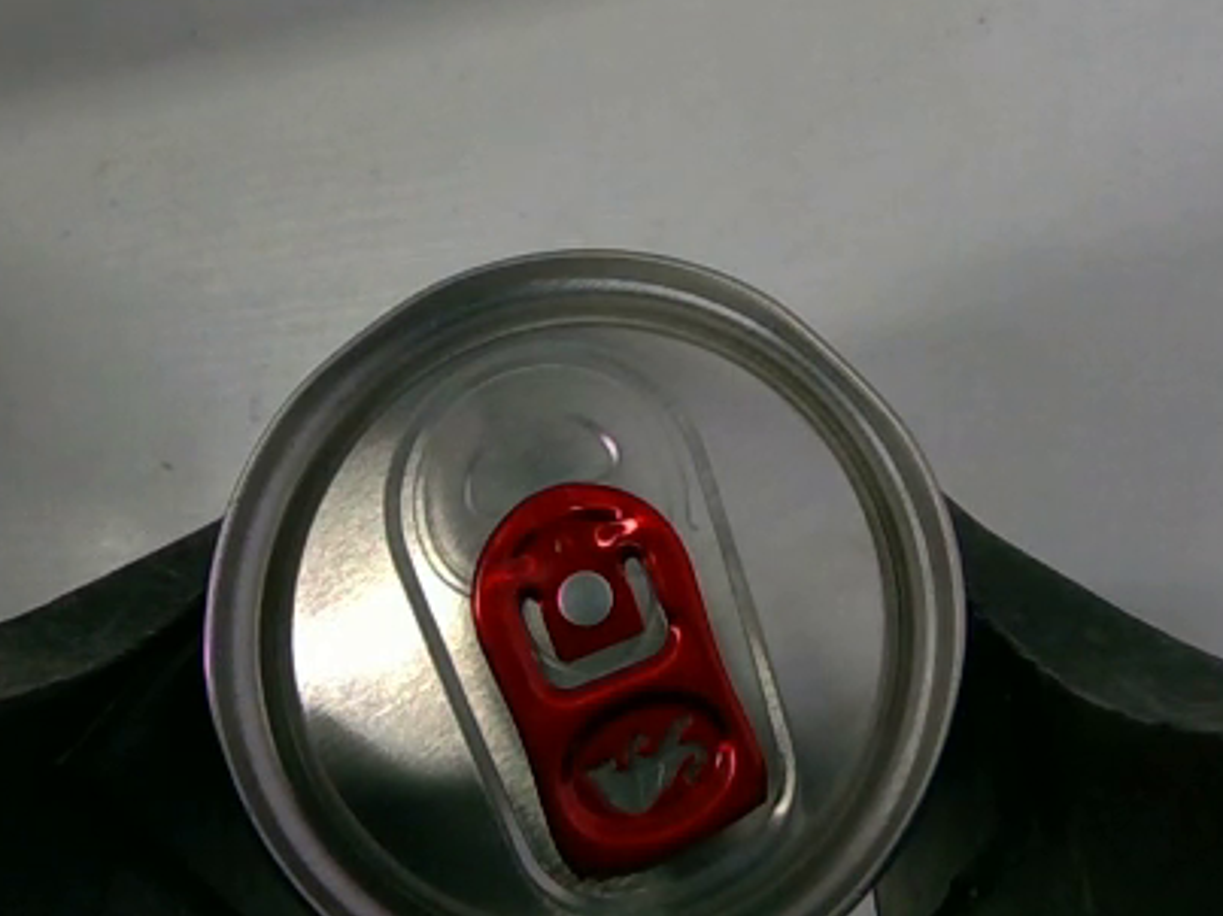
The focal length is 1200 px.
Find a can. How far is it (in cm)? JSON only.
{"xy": [584, 650], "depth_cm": 8.1}
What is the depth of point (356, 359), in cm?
9.0
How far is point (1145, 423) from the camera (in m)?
0.248
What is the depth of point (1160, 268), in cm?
25.7
